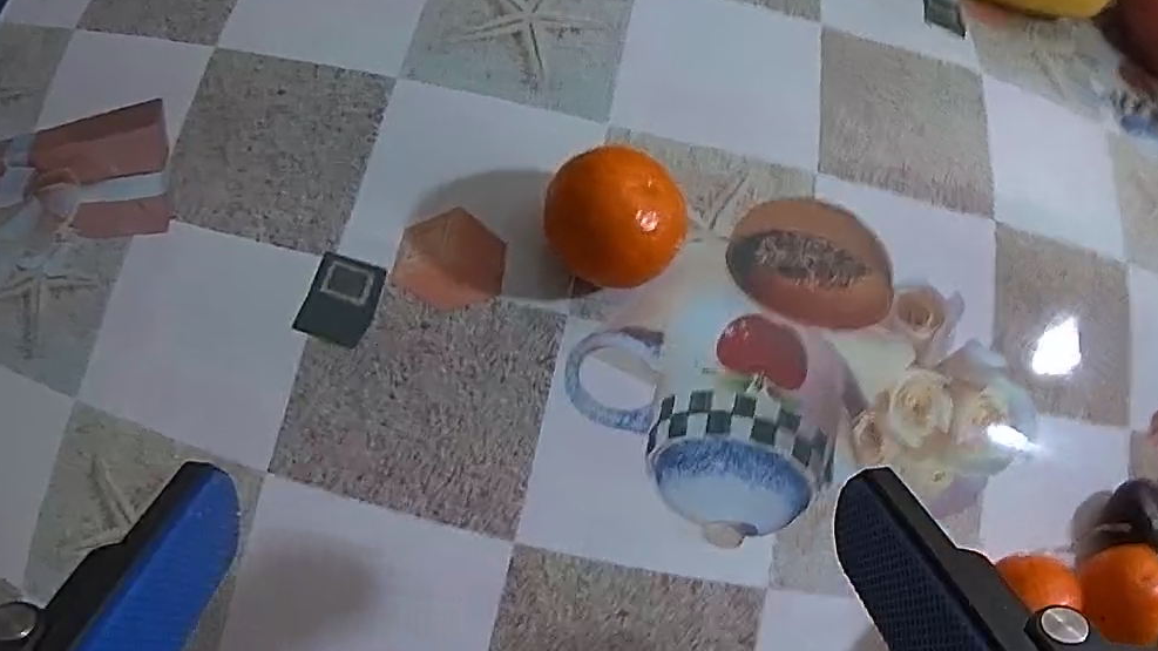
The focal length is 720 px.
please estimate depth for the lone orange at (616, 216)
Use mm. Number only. 172
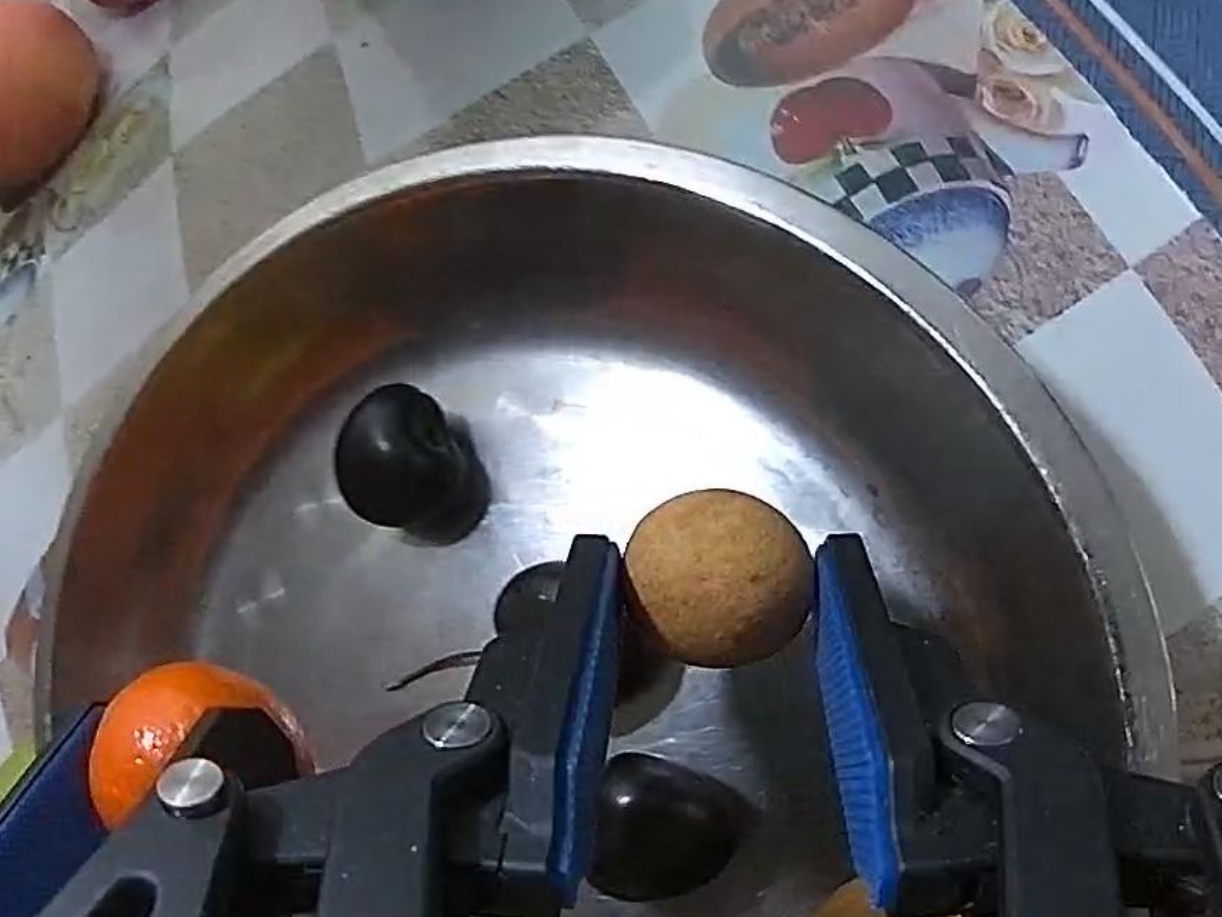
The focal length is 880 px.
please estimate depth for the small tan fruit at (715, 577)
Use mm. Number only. 111
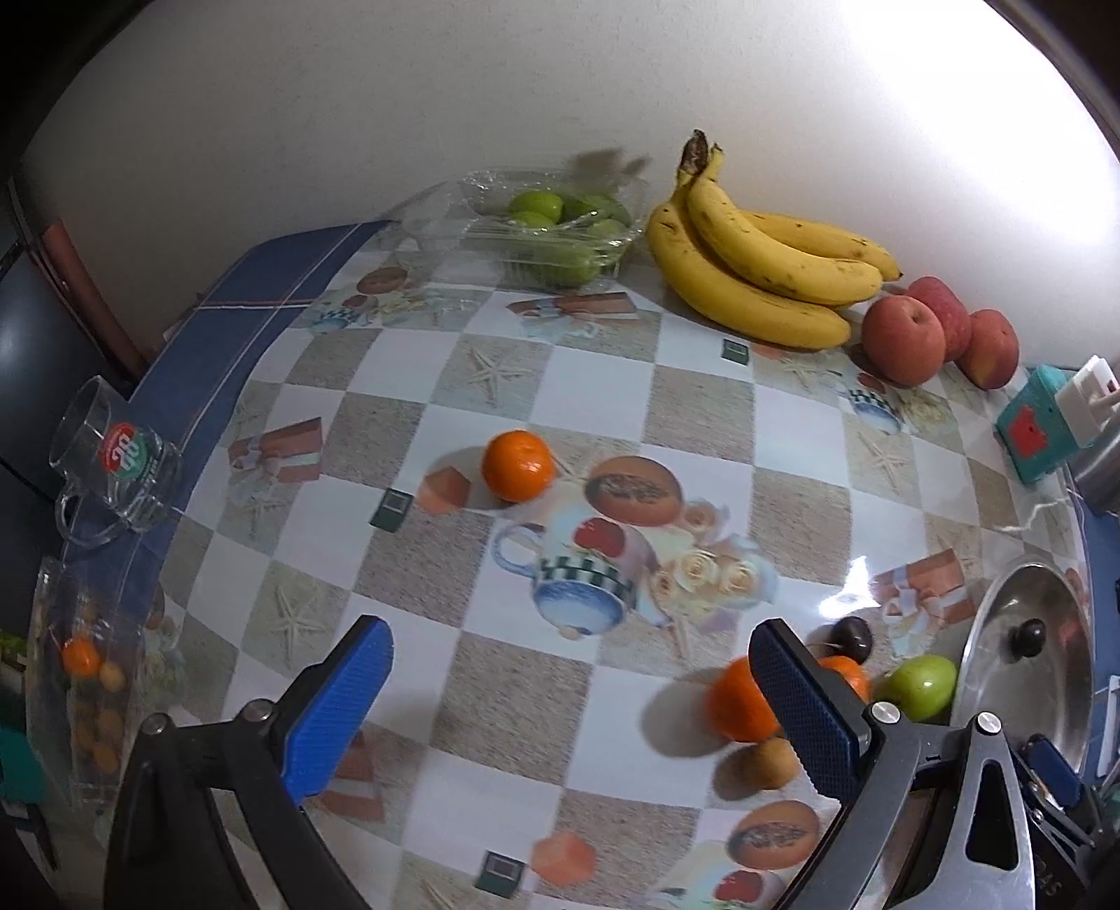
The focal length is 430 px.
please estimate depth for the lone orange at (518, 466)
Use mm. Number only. 206
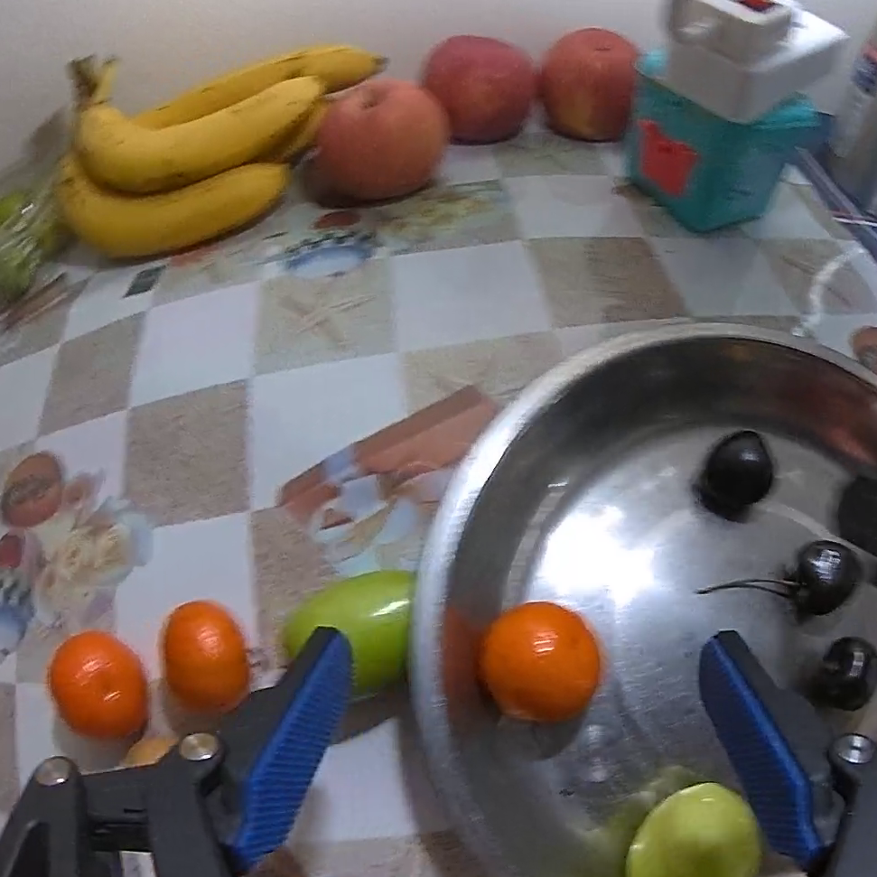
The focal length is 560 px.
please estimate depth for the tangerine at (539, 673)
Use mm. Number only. 149
